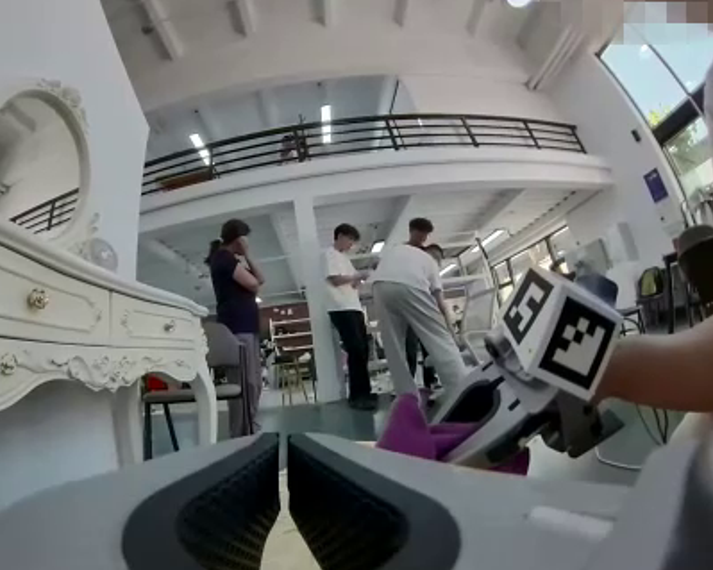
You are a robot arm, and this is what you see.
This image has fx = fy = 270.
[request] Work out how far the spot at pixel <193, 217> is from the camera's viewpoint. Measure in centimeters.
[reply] 291.0 centimeters
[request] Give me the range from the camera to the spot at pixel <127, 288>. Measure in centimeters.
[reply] 45.6 centimeters
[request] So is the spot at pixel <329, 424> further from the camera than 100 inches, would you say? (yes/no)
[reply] no
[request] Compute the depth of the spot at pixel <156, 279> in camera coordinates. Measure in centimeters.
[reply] 418.6 centimeters
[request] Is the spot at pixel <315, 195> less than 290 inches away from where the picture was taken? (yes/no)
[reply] yes
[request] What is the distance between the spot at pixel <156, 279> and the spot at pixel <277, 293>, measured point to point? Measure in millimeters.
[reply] 2412 millimeters
